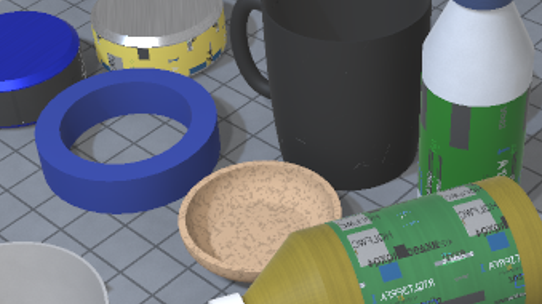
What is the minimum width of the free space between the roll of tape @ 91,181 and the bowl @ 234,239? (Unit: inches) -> 0.7
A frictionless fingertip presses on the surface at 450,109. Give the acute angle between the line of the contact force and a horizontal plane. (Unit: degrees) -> 0
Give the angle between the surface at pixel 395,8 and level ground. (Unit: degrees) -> 89
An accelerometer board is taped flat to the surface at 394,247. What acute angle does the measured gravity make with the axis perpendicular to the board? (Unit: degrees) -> 16
